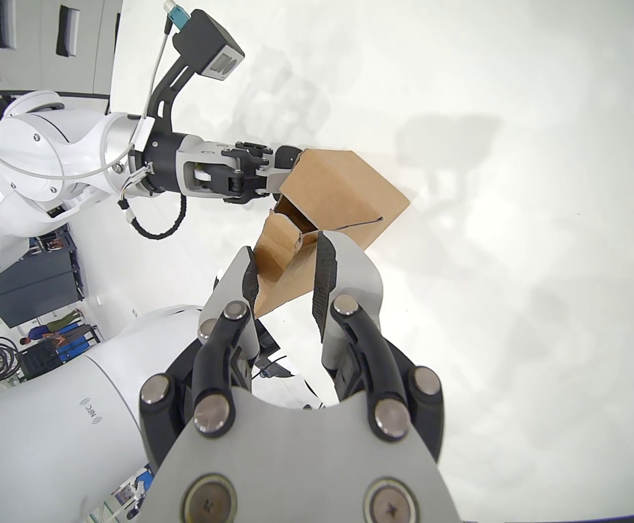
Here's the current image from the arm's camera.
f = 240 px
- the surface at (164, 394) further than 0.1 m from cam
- No
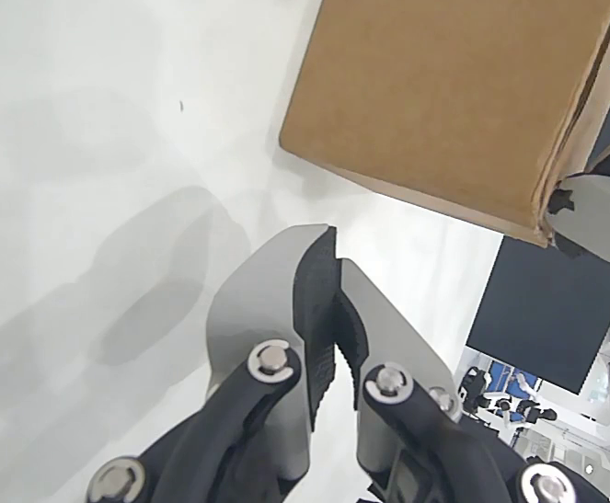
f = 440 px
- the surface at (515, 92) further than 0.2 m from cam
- No
